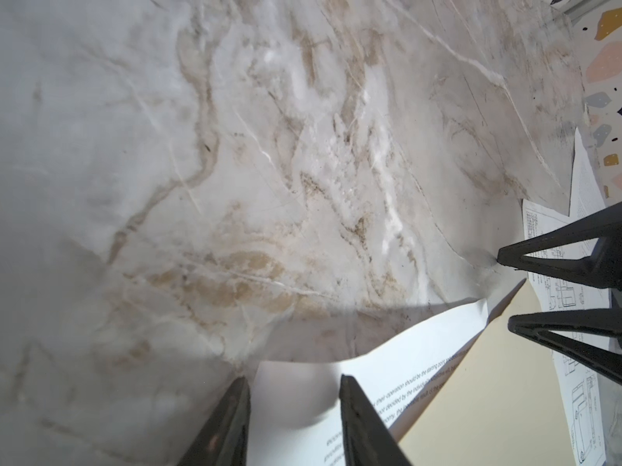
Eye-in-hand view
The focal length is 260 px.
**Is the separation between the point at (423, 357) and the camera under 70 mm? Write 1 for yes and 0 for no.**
0

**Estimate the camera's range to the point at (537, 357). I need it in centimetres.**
25.6 cm

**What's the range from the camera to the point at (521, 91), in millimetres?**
322 mm

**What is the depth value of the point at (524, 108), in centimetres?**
32.0 cm

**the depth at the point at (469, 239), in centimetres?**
21.0 cm

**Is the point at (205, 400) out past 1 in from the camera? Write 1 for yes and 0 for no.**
1

